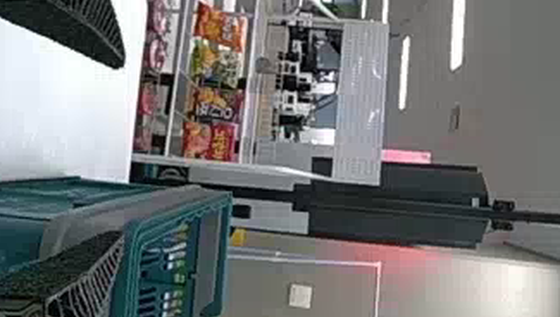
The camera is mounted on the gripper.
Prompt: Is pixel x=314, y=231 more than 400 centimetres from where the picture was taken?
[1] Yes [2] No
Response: [2] No

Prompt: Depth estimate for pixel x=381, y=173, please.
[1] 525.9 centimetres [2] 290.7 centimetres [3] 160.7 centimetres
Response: [3] 160.7 centimetres

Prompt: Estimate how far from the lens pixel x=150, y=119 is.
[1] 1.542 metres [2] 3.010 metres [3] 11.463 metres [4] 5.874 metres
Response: [1] 1.542 metres

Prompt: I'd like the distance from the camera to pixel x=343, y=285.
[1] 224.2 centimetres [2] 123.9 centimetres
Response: [1] 224.2 centimetres

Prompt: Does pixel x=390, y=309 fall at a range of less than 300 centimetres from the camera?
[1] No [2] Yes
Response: [2] Yes

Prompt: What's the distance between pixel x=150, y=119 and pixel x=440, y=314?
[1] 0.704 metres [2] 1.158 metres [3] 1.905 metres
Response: [3] 1.905 metres

